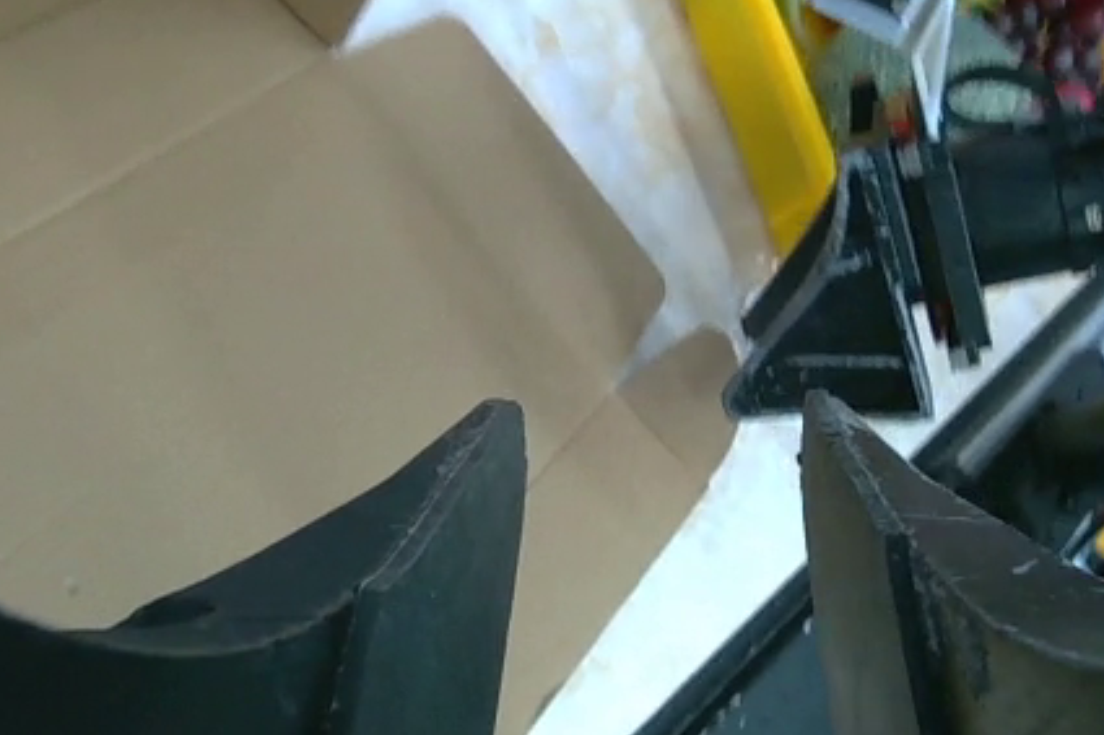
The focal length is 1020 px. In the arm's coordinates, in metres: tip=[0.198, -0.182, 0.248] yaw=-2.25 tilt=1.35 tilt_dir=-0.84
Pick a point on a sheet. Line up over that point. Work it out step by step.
Sheet: at (149, 263)
Going straight down, the gripper lands at: (247, 599)
Gap right in the picture ≈ -0.051 m
Gap up in the picture ≈ 0.104 m
Picture right, in the arm's axes = (cos(yaw), sin(yaw)) = (cos(-2.25), sin(-2.25)) = (-0.628, -0.778)
Picture up, in the arm's axes = (-sin(yaw), cos(yaw)) = (0.778, -0.628)
Move = gap right × picture right + gap up × picture up = -0.051 × (-0.628, -0.778) + 0.104 × (0.778, -0.628) = (0.113, -0.026) m
New position = tip + move = (0.198, -0.182) + (0.113, -0.026) = (0.311, -0.208) m
Length of the move = √(0.113² + (-0.026)²) = 0.116 m
Lined up before moving (within 0.02 m)? 0.116 ≥ 0.02, so no
